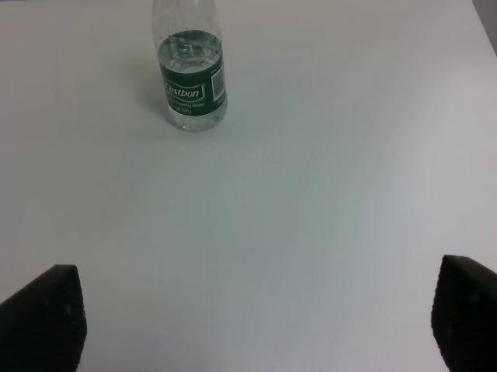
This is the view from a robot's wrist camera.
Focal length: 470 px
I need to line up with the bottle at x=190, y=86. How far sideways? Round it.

About 2 in left, I think.

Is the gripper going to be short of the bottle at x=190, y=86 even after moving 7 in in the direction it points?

yep

